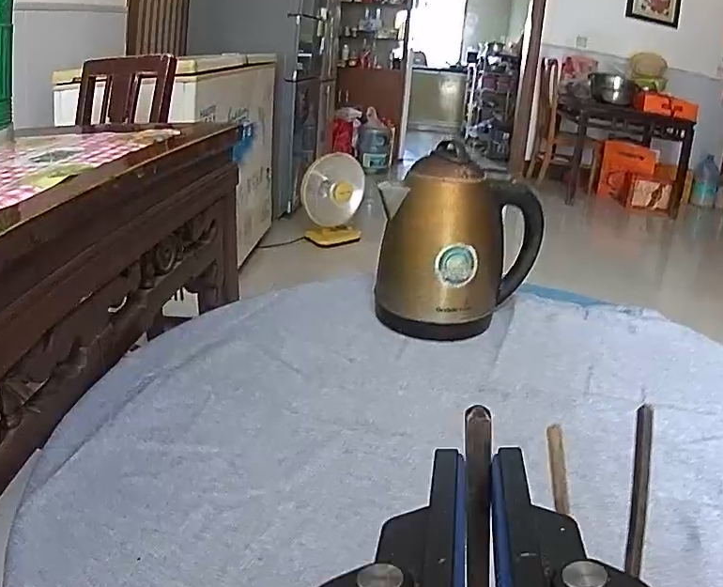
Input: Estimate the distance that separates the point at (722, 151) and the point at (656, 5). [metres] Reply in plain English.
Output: Somewhere around 1.45 m.
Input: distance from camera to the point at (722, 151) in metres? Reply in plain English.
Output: Close to 4.29 m.
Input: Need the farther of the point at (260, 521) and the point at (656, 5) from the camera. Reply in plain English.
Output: That would be the point at (656, 5).
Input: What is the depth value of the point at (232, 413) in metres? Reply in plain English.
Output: Close to 0.56 m.
